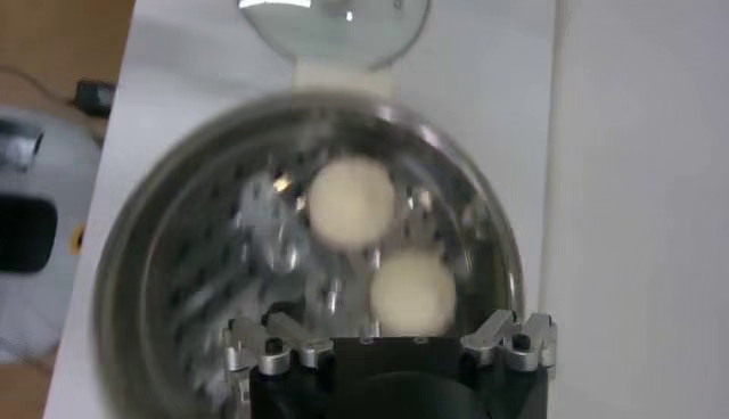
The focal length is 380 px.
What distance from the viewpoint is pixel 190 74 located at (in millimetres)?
478

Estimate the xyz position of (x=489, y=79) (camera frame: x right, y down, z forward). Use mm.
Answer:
(183, -206, 560)

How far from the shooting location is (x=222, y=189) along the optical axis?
12.47 inches

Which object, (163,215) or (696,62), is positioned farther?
(696,62)

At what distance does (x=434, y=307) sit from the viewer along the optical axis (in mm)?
298

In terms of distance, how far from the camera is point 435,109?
0.533 metres

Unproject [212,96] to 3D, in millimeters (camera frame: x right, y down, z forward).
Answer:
(-199, -155, 480)

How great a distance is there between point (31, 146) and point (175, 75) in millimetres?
671

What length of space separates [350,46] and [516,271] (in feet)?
1.243

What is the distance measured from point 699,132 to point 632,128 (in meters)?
0.080

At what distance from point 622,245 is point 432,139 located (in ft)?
1.065

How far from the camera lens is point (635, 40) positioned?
47.4cm

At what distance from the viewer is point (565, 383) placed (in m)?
0.533

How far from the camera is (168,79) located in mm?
472

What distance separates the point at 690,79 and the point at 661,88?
0.104 ft

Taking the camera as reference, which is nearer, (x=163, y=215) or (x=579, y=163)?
(x=163, y=215)

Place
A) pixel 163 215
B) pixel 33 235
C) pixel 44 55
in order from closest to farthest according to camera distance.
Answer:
pixel 163 215 < pixel 33 235 < pixel 44 55

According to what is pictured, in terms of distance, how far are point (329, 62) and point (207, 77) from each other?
159 mm

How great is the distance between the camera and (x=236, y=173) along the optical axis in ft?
1.051

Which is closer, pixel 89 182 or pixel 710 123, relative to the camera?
pixel 710 123

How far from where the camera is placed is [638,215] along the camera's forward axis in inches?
17.33

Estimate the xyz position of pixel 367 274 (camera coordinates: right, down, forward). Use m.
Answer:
(0.000, 0.052, 0.338)

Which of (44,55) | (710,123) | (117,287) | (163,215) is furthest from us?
(44,55)
